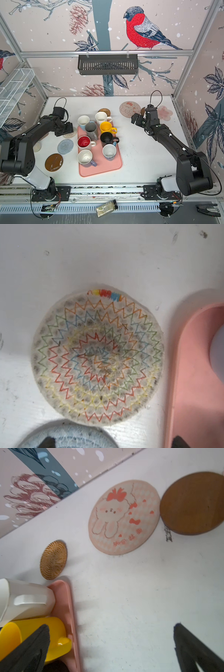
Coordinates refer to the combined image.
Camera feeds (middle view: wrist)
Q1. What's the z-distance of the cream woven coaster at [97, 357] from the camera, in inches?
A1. 5.5in

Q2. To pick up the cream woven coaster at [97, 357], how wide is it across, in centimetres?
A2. 11.0cm

